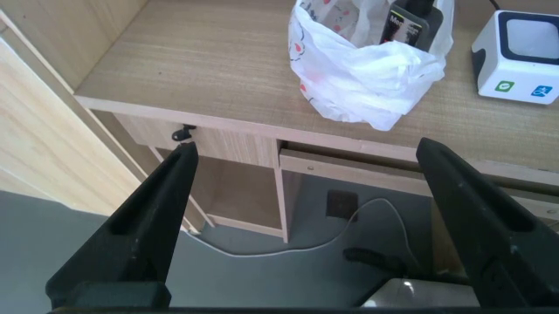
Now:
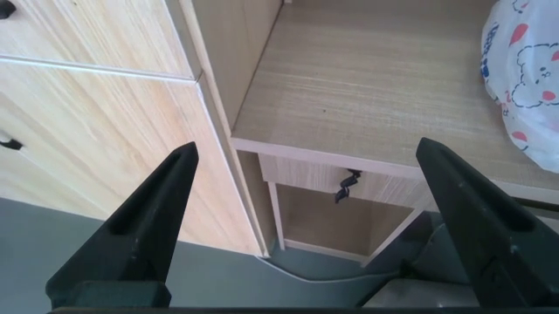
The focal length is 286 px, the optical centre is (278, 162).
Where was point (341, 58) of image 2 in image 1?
[193, 30]
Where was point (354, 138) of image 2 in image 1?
[176, 94]
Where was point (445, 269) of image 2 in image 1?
[365, 245]
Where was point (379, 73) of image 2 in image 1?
[221, 43]
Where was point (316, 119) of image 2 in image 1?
[150, 79]
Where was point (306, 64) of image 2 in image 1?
[160, 36]
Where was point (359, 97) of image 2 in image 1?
[195, 62]
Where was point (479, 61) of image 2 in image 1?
hidden
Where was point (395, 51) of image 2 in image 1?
[243, 25]
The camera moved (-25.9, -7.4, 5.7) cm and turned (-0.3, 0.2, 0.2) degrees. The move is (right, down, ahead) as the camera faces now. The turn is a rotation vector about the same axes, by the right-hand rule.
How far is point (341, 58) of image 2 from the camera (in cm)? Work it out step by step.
Match in image 1: (193, 30)
Lens distortion: small
Corrected for the turn = (193, 30) rotated by (0.3, -0.2, -0.2) degrees = (191, 28)
Parallax in x = 191 - 341 = -150 px
Pixels from centre = 191 - 278 = -87 px
Depth = (focal length × move right - pixels from centre × move ahead) / parallax = (286 × (-25.9) - (-87) × 5.7) / (-150) = (-7407.4 - (-495.9)) / (-150) = -6911.5 / (-150) = 46.1 cm
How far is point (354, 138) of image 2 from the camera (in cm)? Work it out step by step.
Match in image 1: (176, 94)
Lens distortion: small
Corrected for the turn = (176, 94) rotated by (0.3, -0.2, -0.2) degrees = (175, 93)
Parallax in x = 175 - 354 = -179 px
Pixels from centre = 175 - 278 = -103 px
Depth = (focal length × move right - pixels from centre × move ahead) / parallax = (286 × (-25.9) - (-103) × 5.7) / (-179) = (-7407.4 - (-587.1)) / (-179) = -6820.3 / (-179) = 38.1 cm
